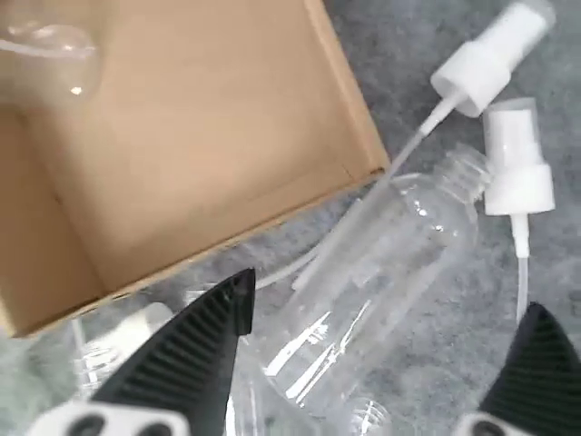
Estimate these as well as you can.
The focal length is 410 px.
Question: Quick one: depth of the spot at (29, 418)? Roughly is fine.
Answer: The spot at (29, 418) sits about 23 centimeters away.

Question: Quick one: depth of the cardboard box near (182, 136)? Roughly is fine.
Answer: The cardboard box near (182, 136) sits about 20 centimeters away.

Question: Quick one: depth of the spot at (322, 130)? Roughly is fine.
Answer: The spot at (322, 130) sits about 18 centimeters away.

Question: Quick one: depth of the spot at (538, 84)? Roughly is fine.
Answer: The spot at (538, 84) sits about 16 centimeters away.

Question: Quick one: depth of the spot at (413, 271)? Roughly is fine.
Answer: The spot at (413, 271) sits about 18 centimeters away.

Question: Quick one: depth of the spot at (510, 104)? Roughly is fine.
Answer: The spot at (510, 104) sits about 16 centimeters away.

